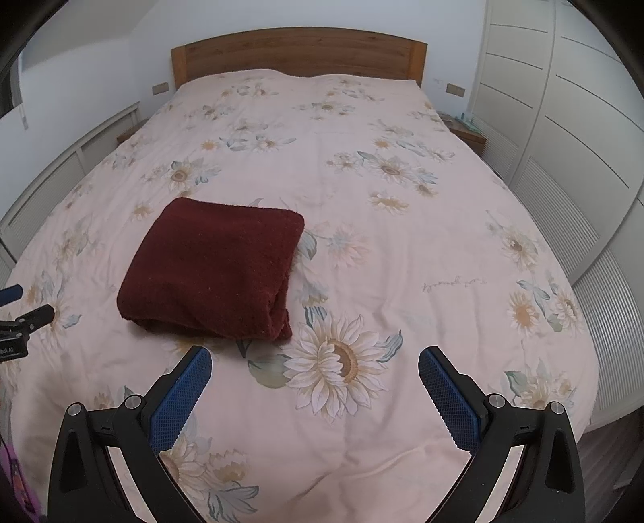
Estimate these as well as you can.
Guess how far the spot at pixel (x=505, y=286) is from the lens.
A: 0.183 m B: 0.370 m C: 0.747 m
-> B
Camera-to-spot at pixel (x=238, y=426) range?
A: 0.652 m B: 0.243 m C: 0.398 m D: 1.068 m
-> B
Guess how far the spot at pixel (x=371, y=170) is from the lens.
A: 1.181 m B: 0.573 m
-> B
